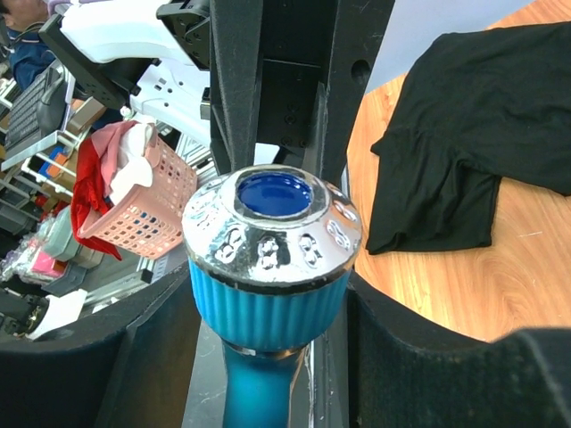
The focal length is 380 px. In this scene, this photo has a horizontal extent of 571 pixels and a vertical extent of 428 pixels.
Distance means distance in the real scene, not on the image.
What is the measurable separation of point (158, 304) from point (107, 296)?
92.7 cm

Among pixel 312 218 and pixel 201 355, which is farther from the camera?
pixel 201 355

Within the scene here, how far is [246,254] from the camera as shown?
73 millimetres

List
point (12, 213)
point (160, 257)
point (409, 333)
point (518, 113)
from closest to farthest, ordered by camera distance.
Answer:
point (409, 333) < point (518, 113) < point (160, 257) < point (12, 213)

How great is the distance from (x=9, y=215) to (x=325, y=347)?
4.907 meters

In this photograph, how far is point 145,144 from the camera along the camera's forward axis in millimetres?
823

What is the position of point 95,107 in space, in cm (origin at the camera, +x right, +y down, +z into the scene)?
(-41.0, -23.0, 81.7)

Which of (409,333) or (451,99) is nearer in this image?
(409,333)

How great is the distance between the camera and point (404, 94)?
62.4cm

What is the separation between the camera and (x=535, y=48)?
1.650 feet

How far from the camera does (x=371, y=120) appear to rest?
2.222ft

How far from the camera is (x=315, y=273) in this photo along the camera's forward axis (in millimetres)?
73

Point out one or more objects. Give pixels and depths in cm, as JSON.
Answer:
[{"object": "ribbed blue knob", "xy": [271, 308], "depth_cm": 7.4}]

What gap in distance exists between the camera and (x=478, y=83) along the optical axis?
53.8 centimetres

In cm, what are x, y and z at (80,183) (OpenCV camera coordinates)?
(-44.6, -6.7, 82.4)

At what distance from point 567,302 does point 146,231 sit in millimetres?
711

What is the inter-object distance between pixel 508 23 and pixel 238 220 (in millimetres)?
697

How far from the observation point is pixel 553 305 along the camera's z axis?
364 mm
